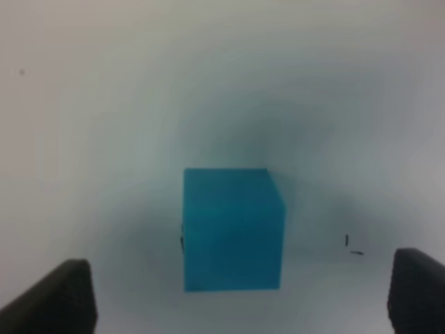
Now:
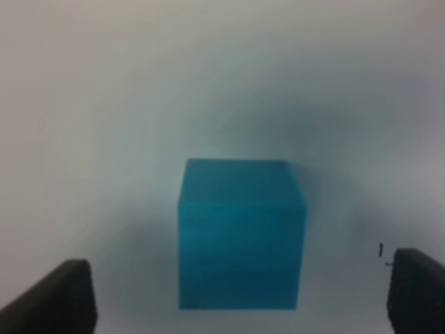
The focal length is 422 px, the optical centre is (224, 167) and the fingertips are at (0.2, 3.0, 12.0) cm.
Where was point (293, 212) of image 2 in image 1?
[275, 213]
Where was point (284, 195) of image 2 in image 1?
[267, 197]
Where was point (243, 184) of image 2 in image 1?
[233, 188]
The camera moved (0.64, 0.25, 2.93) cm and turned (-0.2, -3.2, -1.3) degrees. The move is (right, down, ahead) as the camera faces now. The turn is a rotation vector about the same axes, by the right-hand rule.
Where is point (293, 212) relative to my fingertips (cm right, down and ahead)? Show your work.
Same point in image 1: (275, 213)
Lens distortion: small
With the camera's turn undone = (275, 213) rotated by (0.2, 3.2, 1.3) degrees = (298, 213)
Shift in x = 298 - 293 = 5 px, too small to triangulate
Estimated depth ≈ 12.9 cm
Right of the camera = (x - centre x) * depth / focal length = (293 - 224) * 12.9 / 422 = 2.1 cm
Down from the camera = (y - centre y) * depth / focal length = (212 - 167) * 12.9 / 422 = 1.4 cm
Offset = (right, down, depth) - fingertips = (2.1, 1.4, 12.9) - (0.2, 3.0, 12.0) = (1.9, -1.6, 0.9) cm
Between the fingers? maybe
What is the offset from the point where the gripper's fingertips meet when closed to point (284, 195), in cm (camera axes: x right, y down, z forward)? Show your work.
Same point in image 1: (267, 197)
Lens distortion: small
With the camera's turn undone = (267, 197) rotated by (0.2, 3.2, 1.3) degrees = (290, 197)
Shift in x = 290 - 284 = 6 px, too small to triangulate
Estimated depth ≈ 13.7 cm
Right of the camera = (x - centre x) * depth / focal length = (284 - 224) * 13.7 / 422 = 1.9 cm
Down from the camera = (y - centre y) * depth / focal length = (195 - 167) * 13.7 / 422 = 0.9 cm
Offset = (right, down, depth) - fingertips = (1.9, 0.9, 13.7) - (0.2, 3.0, 12.0) = (1.7, -2.1, 1.7) cm
Between the fingers? no
